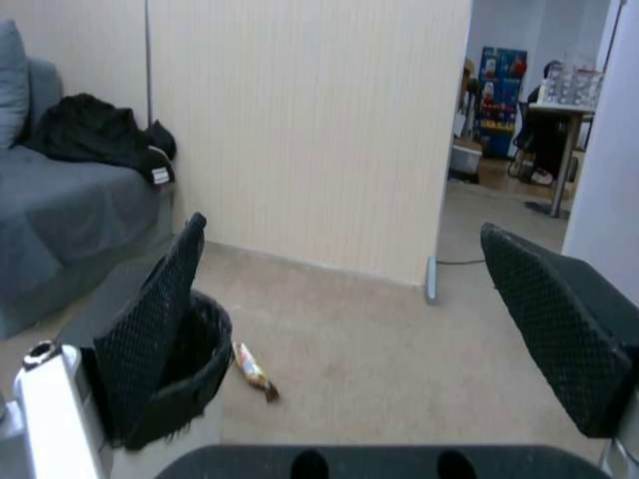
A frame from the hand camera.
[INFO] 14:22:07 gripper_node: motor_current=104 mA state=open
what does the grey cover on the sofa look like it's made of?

It looks like fabric.

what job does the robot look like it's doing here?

It looks like it's tidying up litter from the floor, probably to drop it in the bin.

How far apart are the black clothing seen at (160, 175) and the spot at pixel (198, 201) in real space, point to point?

I'd say 0.21 meters.

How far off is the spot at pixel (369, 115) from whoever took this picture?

The depth is 1.32 meters.

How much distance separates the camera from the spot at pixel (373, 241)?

1.43 meters or so.

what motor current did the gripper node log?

It logged a motor current of 104 mA.

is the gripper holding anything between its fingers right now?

No, there's nothing between the fingers.

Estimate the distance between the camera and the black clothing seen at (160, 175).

The camera is 1.34 meters from the black clothing seen at (160, 175).

